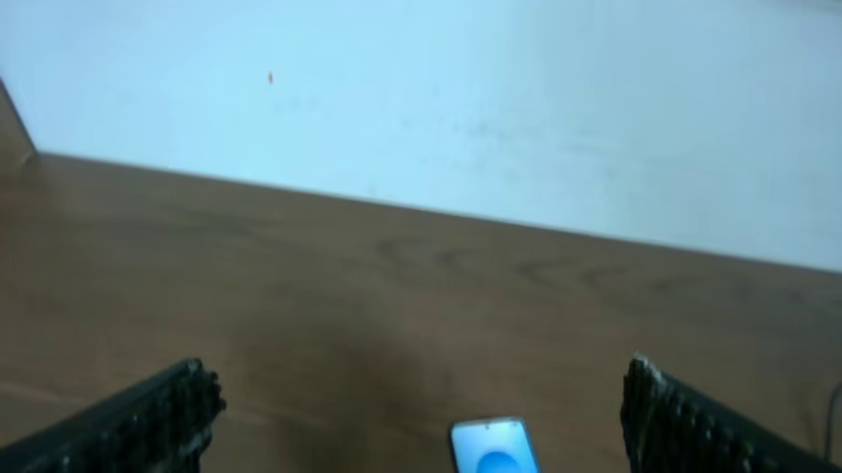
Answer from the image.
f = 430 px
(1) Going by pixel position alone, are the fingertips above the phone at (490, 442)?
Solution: Yes.
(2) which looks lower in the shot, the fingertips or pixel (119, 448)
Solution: In the shot, pixel (119, 448) appears lower than the fingertips.
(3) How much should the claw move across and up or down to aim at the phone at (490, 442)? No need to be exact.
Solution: 2in to the right and 11in down should do it.
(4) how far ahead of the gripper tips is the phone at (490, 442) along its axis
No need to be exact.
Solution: Looks like 8in.
